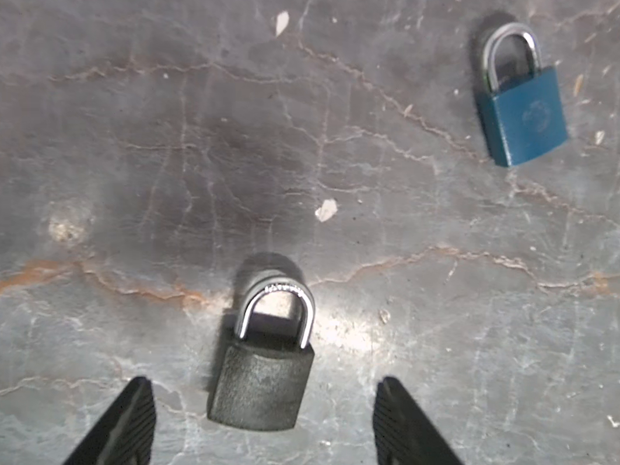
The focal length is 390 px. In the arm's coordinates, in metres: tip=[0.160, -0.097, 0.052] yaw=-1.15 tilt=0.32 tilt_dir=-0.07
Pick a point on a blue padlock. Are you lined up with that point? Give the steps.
Blue padlock: pixel (521, 113)
Where the gripper would land: (238, 313)
Offset right in the picture ≈ 0.093 m
Offset up in the picture ≈ 0.064 m
Picture right, in the arm's axes = (cos(yaw), sin(yaw)) = (cos(-1.15), sin(-1.15)) = (0.408, -0.913)
Picture up, in the arm's axes = (-sin(yaw), cos(yaw)) = (0.913, 0.408)
Move = offset right × picture right + offset up × picture up = 0.093 × (0.408, -0.913) + 0.064 × (0.913, 0.408) = (0.096, -0.059) m
Target = tip + move = (0.160, -0.097) + (0.096, -0.059) = (0.256, -0.156) m
Length of the move = √(0.096² + (-0.059)²) = 0.113 m
Lined up (within 0.02 m)? 0.113 ≥ 0.02, so no
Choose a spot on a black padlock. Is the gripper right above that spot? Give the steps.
Black padlock: pixel (260, 380)
Where the gripper would land: (238, 313)
Offset right in the picture ≈ 0.006 m
Offset up in the picture ≈ -0.019 m
Picture right, in the arm's axes = (cos(yaw), sin(yaw)) = (cos(-1.15), sin(-1.15)) = (0.408, -0.913)
Picture up, in the arm's axes = (-sin(yaw), cos(yaw)) = (0.913, 0.408)
Move = offset right × picture right + offset up × picture up = 0.006 × (0.408, -0.913) + (-0.019) × (0.913, 0.408) = (-0.015, -0.013) m
Target = tip + move = (0.160, -0.097) + (-0.015, -0.013) = (0.145, -0.110) m
Length of the move = √((-0.015)² + (-0.013)²) = 0.01985 m
Lined up (within 0.02 m)? 0.01985 < 0.02, so yes
